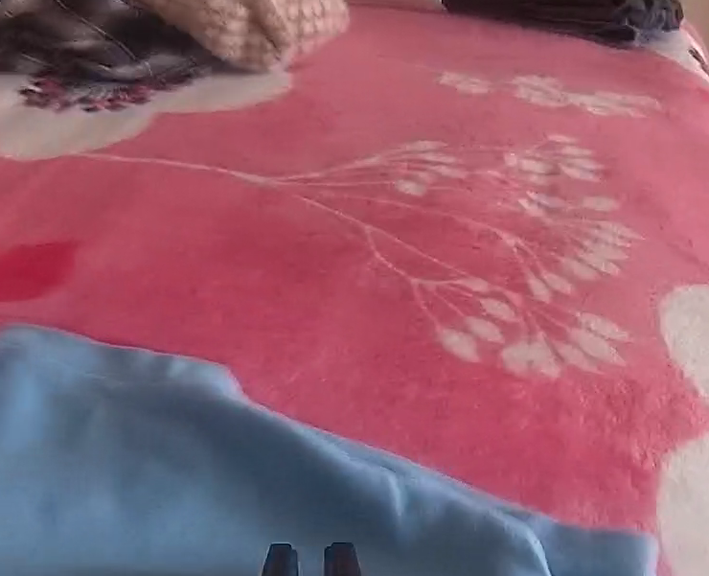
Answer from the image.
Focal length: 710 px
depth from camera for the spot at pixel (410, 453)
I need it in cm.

21.3 centimetres.

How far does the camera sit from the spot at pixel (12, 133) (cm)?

39.1 centimetres.

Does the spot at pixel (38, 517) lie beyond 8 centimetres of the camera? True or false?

True.

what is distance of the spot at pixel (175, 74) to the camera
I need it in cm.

46.4 centimetres.

